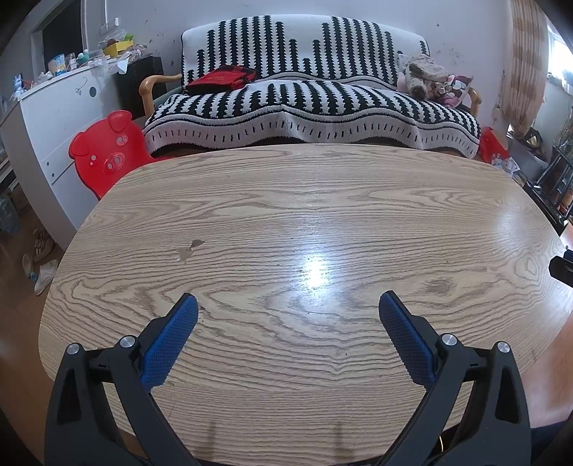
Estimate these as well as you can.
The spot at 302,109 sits seven hundred forty-nine millimetres from the camera.
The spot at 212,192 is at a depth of three hundred sixty-three millimetres.
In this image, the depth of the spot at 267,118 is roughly seven hundred sixty millimetres.
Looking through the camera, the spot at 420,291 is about two hundred twenty-two millimetres away.
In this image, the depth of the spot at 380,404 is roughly one hundred forty-five millimetres.
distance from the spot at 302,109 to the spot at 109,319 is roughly eight hundred forty-two millimetres
